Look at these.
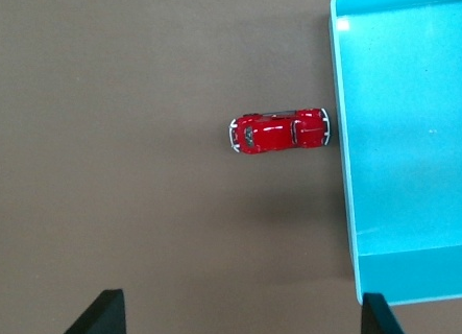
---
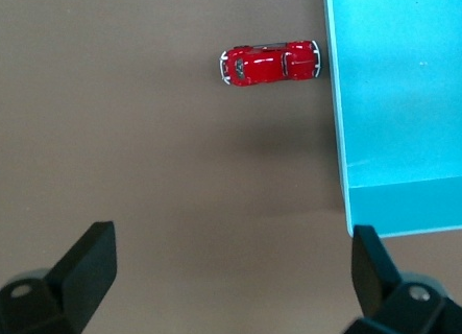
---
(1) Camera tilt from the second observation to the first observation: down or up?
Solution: up
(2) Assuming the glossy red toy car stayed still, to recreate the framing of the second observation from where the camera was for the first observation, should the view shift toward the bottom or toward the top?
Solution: toward the bottom
